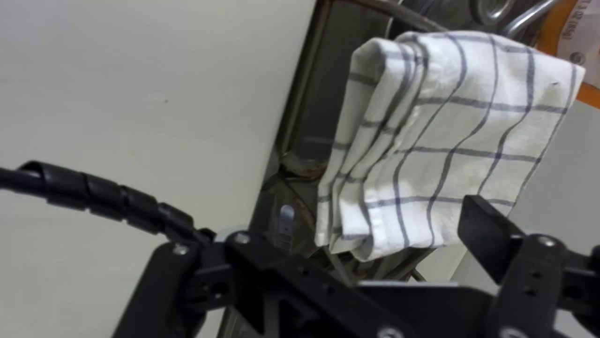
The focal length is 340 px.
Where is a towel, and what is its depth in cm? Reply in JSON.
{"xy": [459, 141], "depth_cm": 22.4}
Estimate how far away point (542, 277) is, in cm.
9.0
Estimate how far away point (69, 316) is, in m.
0.217
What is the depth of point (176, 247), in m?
0.106
